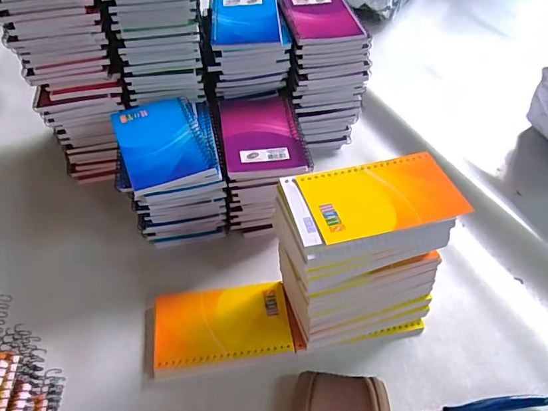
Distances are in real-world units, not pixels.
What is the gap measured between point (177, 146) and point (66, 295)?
192 mm

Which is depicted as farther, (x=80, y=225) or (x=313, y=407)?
(x=80, y=225)

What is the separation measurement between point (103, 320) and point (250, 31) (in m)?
0.36

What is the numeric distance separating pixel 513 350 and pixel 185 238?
1.195 ft

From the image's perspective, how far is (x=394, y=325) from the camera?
453 mm

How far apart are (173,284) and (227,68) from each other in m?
0.26

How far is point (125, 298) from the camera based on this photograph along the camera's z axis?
48.1 cm

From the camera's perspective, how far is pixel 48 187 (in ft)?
1.96

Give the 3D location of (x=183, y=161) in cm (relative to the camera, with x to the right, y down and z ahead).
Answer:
(-9.0, -4.4, 45.9)

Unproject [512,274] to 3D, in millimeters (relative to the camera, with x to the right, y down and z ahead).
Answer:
(266, 77, 512)

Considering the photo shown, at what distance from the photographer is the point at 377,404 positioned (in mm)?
392

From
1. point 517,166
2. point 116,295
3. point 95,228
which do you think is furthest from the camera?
point 517,166

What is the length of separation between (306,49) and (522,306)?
1.218 feet

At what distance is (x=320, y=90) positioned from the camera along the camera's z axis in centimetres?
58.6

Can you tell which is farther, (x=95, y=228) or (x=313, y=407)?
(x=95, y=228)

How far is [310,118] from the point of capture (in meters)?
0.63

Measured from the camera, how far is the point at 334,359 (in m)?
0.43

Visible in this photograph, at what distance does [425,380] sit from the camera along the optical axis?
42.5cm

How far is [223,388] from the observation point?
42.1 cm

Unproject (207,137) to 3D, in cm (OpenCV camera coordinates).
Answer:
(-7.2, -7.3, 49.2)

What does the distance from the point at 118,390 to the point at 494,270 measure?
16.18 inches

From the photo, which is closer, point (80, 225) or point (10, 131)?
point (80, 225)

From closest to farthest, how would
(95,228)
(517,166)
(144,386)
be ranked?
1. (144,386)
2. (95,228)
3. (517,166)
